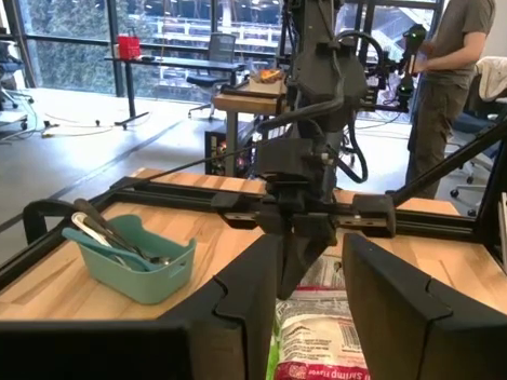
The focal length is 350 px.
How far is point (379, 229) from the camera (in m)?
0.34
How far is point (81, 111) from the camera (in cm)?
442.0
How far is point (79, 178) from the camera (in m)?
2.79
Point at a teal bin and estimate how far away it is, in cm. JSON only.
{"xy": [146, 282], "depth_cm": 42.4}
